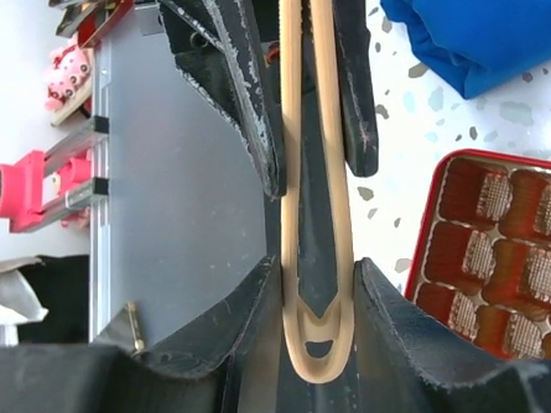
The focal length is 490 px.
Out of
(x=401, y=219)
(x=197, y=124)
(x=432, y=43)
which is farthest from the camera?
(x=197, y=124)

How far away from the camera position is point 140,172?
0.782 metres

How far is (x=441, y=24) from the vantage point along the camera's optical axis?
29.3 cm

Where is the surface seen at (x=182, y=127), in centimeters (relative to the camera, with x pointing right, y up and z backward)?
(-12.7, 10.9, -69.0)

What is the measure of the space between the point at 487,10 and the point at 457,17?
1.7 cm

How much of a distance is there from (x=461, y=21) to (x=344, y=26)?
0.659ft

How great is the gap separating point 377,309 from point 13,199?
114.8 centimetres

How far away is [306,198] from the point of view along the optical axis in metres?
0.485

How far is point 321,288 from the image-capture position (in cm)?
46.0

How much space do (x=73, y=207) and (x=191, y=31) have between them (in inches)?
33.92

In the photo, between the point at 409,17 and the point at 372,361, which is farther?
the point at 409,17

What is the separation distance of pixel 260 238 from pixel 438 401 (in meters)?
0.493

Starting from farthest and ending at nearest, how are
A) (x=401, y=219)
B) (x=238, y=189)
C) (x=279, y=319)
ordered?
(x=238, y=189), (x=401, y=219), (x=279, y=319)

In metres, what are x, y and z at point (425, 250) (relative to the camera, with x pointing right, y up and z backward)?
(0.101, -0.030, -0.322)

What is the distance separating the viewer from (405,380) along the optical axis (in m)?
0.063

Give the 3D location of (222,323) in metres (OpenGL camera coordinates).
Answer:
(-0.010, -0.022, -0.095)

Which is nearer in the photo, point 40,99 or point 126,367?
point 126,367

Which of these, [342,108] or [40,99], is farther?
[40,99]

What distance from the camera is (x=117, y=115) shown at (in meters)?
0.875

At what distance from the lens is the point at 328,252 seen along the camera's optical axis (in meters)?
0.456

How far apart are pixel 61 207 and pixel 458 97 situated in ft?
2.734

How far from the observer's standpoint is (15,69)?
2.339 metres

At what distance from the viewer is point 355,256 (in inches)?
17.09
